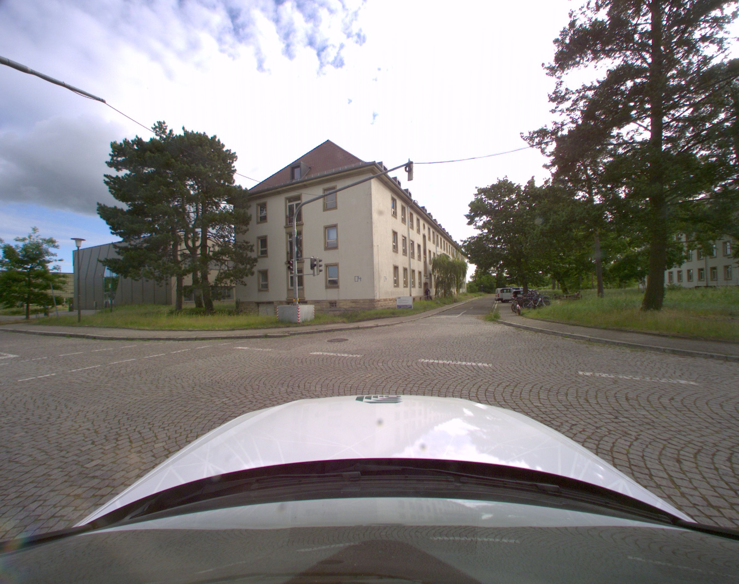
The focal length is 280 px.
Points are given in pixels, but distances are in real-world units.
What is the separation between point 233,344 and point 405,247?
24.0 metres

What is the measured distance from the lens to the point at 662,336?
823 centimetres

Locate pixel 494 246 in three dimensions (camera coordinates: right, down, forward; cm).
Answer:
(1242, -452, 2866)

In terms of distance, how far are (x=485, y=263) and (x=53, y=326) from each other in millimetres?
33340

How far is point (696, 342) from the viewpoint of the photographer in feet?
24.0

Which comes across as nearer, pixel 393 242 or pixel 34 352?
pixel 34 352

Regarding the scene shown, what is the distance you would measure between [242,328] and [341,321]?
4.88 m

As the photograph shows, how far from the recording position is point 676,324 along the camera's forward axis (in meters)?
8.76

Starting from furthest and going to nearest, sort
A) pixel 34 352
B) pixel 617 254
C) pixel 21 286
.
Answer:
pixel 617 254
pixel 21 286
pixel 34 352

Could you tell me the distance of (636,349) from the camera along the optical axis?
712 centimetres

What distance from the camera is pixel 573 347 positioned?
7352mm

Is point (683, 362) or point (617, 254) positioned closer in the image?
point (683, 362)

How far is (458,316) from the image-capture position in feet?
56.8

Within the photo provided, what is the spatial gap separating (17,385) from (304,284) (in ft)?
68.9

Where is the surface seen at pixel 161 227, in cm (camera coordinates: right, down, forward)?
(-1591, -460, 2064)

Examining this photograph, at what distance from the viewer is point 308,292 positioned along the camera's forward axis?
2604 centimetres

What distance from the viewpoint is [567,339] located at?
8.75 metres

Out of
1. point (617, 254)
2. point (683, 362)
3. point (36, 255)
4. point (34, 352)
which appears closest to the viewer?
point (683, 362)

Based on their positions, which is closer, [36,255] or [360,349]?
[360,349]

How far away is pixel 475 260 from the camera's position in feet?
88.1

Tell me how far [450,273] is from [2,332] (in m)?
41.3

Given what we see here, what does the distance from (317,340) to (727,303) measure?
794 inches

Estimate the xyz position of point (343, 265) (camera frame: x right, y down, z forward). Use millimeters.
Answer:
(-2695, -2188, 24375)
